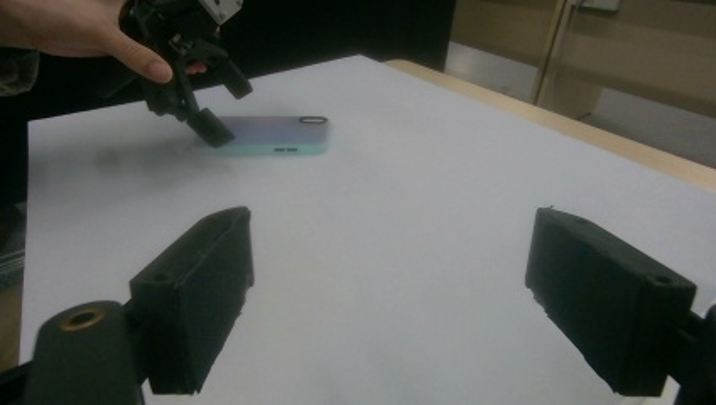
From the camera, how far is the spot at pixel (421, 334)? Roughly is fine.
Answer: 0.21 m.
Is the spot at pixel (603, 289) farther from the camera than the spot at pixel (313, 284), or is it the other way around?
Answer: The spot at pixel (313, 284).
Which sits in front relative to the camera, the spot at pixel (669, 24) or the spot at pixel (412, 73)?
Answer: The spot at pixel (412, 73).
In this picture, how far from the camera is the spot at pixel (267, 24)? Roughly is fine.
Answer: 1.06 m.
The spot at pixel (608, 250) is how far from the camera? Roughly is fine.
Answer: 0.07 m.
